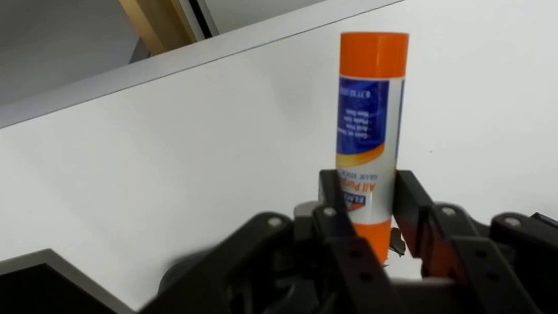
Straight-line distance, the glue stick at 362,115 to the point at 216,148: 18.7 cm.
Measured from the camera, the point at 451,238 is 10.4 cm away.
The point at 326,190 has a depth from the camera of 14.9 cm.
